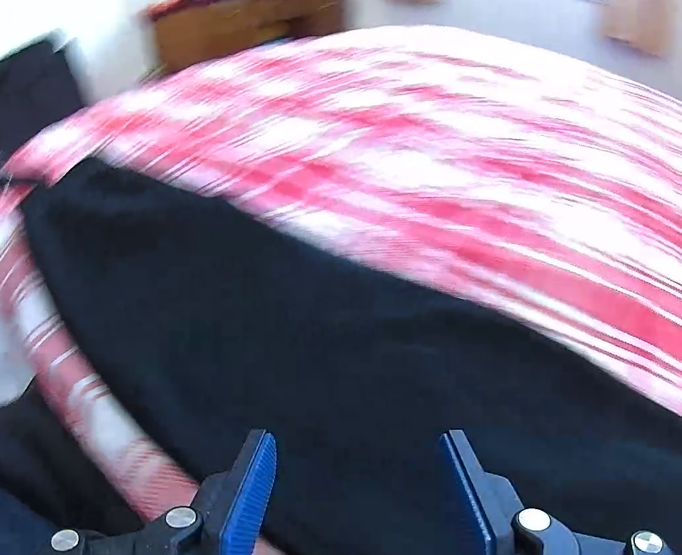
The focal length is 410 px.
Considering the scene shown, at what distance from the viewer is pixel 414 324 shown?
21.1cm

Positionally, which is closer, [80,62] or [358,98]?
[358,98]

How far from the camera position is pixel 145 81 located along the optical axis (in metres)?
1.999

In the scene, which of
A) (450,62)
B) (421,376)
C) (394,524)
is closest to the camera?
(394,524)

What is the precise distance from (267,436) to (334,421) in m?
0.078

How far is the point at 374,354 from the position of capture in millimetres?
202

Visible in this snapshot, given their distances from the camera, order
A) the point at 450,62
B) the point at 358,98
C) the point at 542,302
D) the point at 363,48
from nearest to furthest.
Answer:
the point at 542,302 < the point at 358,98 < the point at 450,62 < the point at 363,48

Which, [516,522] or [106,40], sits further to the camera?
[106,40]

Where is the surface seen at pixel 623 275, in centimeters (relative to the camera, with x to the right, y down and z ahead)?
(20.5, -0.8, 24.7)

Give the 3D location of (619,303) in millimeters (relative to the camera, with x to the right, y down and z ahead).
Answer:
(183, 11, 224)

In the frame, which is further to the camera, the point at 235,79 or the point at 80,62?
the point at 80,62

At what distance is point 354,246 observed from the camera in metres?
0.283

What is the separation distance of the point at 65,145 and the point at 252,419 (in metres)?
0.539

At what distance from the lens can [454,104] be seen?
53.3cm

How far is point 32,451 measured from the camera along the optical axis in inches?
7.97

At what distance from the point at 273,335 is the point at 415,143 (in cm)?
29.1

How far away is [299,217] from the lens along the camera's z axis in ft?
1.035

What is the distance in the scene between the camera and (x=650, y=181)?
379mm

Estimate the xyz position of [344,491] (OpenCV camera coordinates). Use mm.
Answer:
(1, 89, 154)

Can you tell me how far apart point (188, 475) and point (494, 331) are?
0.567 ft

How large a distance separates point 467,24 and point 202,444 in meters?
2.513

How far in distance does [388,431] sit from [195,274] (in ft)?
0.541

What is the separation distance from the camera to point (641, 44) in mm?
1323
